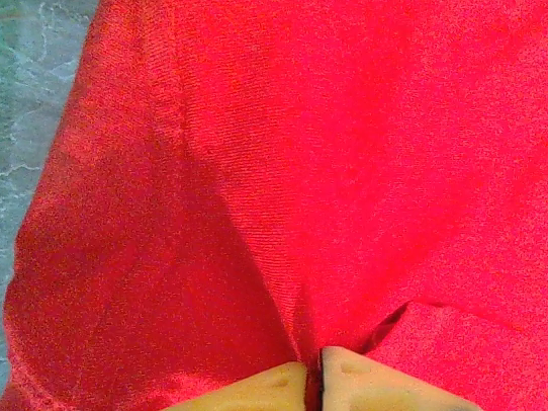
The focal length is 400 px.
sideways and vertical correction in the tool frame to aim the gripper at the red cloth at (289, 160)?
Left: 0.8 cm, then up: 3.3 cm.

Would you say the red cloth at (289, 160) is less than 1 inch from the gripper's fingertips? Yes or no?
No.

